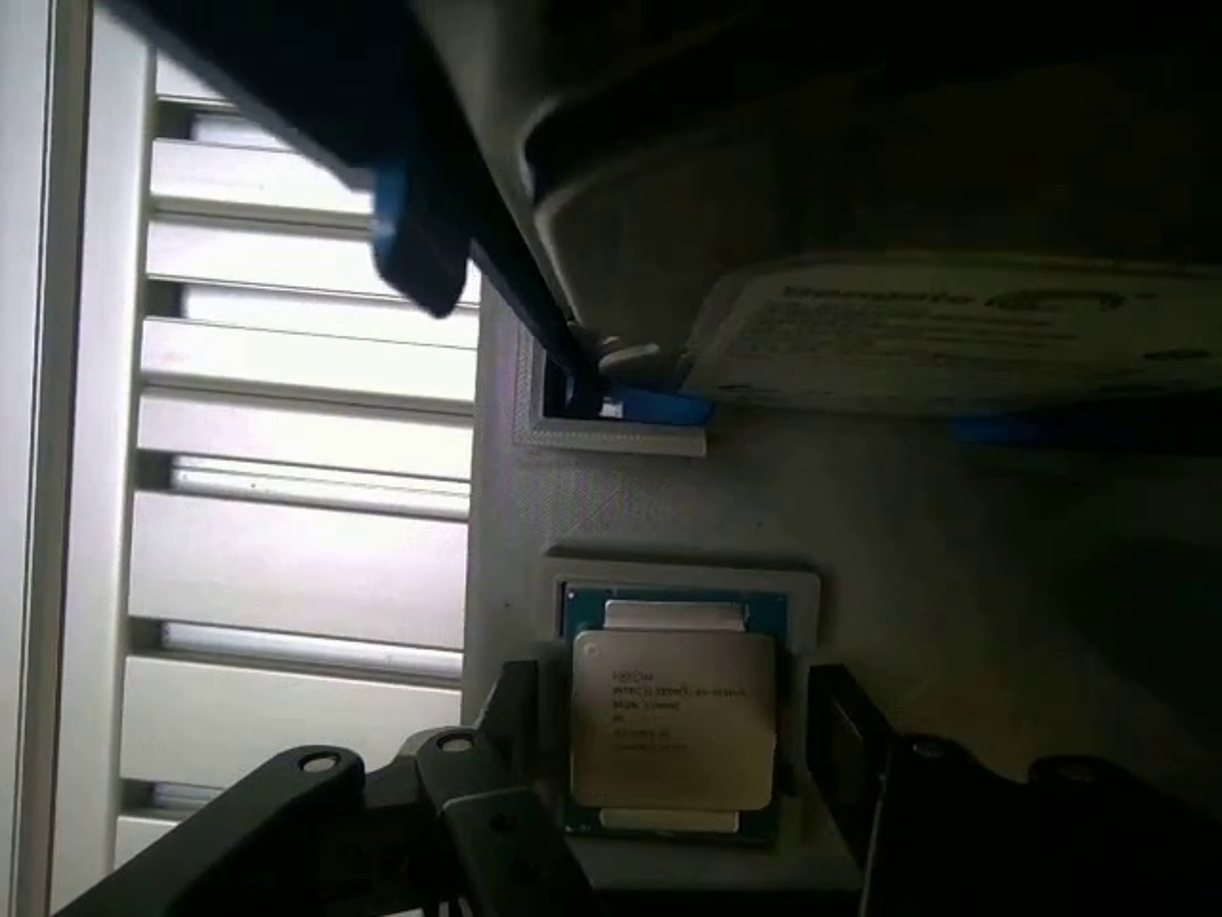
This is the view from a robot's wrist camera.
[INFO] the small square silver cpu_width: 42 mm.
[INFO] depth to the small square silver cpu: 152 mm.
